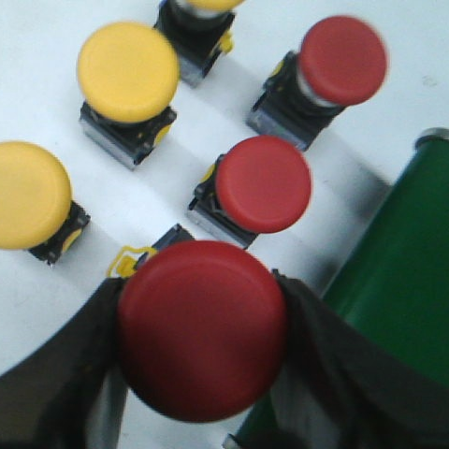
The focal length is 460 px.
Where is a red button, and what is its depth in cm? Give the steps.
Position in the image: (202, 312)
Endpoints: (202, 241), (202, 421)
Size in the image = 421 - 241 = 180 px
Real size ≈ 4.0 cm
Distance from the camera = focal length × real size / size in the image = 460 × 4.0 / 180 = 10.2 cm
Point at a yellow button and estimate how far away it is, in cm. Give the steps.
Position in the image: (127, 65)
Endpoints: (78, 72), (179, 72)
Size in the image = 179 - 78 = 101 px
Real size ≈ 3.7 cm
Distance from the camera = focal length × real size / size in the image = 460 × 3.7 / 101 = 16.9 cm
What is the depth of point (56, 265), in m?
0.228
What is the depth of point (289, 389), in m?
0.106
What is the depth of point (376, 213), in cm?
19.7
